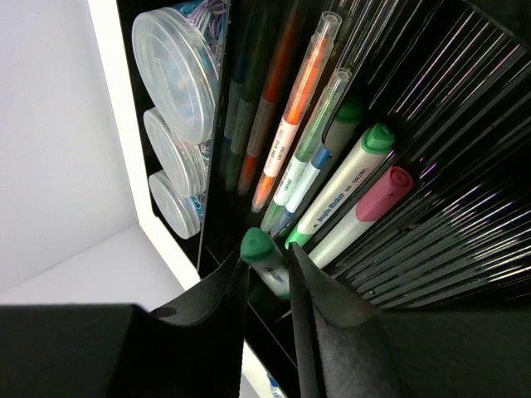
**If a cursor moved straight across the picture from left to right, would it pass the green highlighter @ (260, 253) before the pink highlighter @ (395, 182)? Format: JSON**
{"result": "yes"}

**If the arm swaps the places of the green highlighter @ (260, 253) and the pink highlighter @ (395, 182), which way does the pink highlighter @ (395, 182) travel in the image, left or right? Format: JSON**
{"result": "left"}

